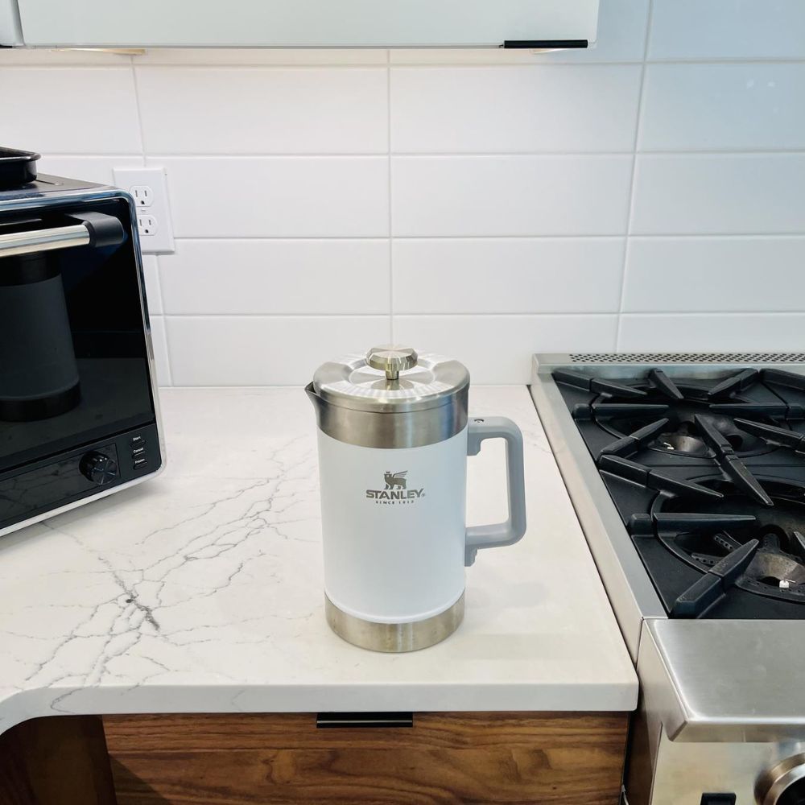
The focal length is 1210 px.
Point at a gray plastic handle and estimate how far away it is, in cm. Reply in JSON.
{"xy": [514, 485], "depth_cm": 105.8}
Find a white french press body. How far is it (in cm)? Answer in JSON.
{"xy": [402, 494], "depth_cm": 99.6}
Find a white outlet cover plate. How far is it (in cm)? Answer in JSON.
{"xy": [154, 208], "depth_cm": 146.7}
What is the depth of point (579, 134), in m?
1.444
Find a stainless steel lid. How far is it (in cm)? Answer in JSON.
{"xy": [390, 381], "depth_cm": 100.0}
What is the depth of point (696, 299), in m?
1.530
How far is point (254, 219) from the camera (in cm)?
148.0
